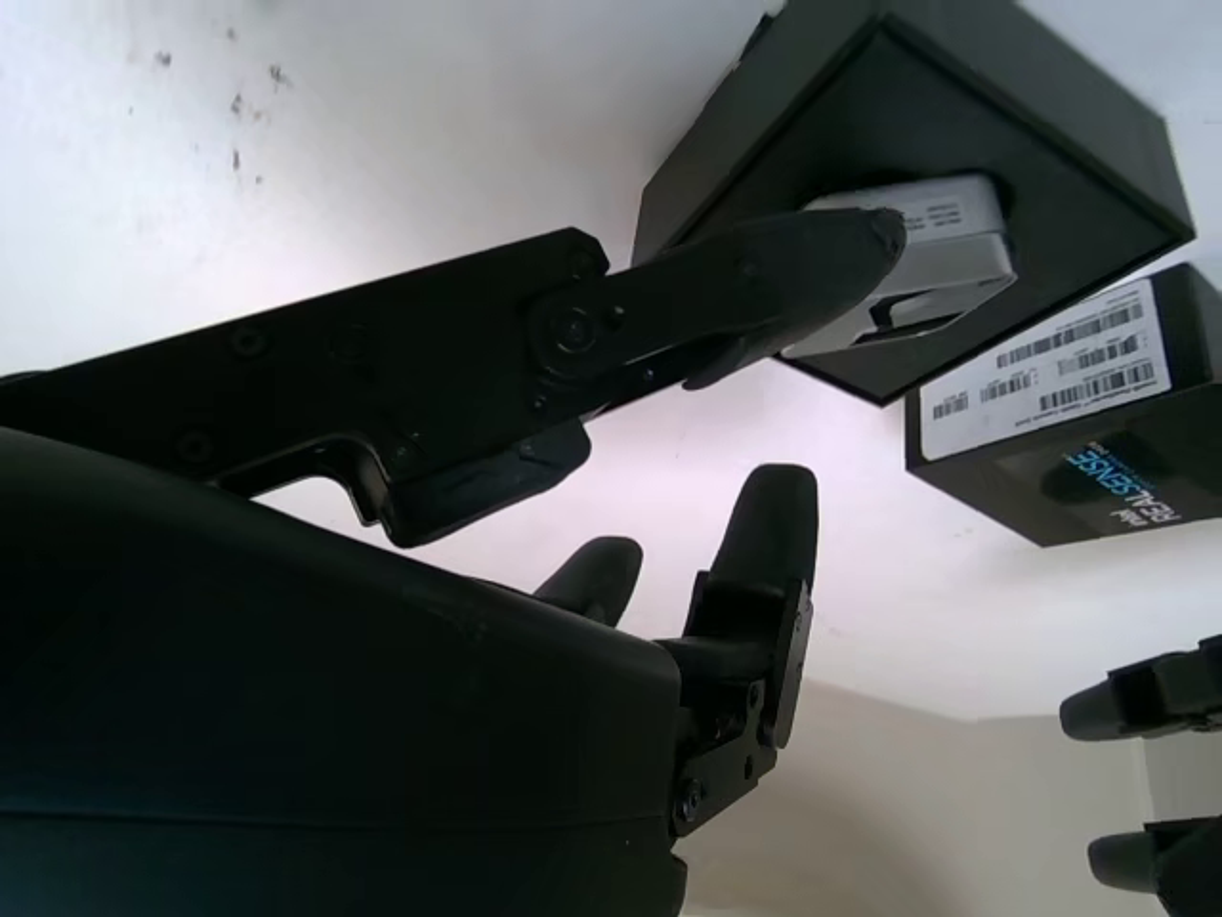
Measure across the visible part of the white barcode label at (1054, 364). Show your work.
Actual span ≈ 7.2 cm
Edges: (921, 404), (1159, 334)
Span in the image = √((1159 - 921)² + (404 - 334)²) = 248 px
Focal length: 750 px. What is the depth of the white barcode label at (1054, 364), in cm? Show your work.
Distance from the camera = focal length × actual span / span in the image = 750 × 7.2 / 248 = 21.8 cm
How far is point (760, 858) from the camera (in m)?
0.914
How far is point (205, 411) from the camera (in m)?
0.072
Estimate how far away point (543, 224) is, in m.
0.219
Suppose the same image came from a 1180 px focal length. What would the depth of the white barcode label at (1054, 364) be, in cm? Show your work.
Distance from the camera = focal length × actual span / span in the image = 1180 × 7.2 / 248 = 34.3 cm
